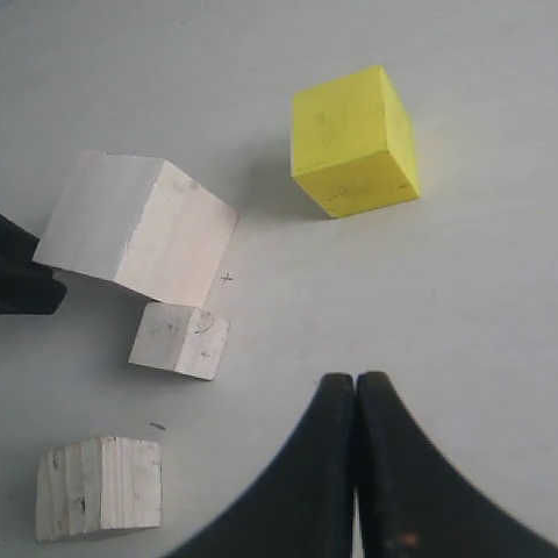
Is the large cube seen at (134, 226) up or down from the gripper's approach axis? Down.
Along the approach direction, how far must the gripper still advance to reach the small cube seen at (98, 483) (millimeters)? 158 mm.
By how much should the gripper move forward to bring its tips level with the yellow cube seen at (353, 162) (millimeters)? 218 mm.
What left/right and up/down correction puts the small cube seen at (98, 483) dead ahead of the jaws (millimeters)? Left by 138 mm, down by 157 mm.
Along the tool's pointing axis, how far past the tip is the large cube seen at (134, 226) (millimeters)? 224 mm.
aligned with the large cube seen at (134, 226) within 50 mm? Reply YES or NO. NO.
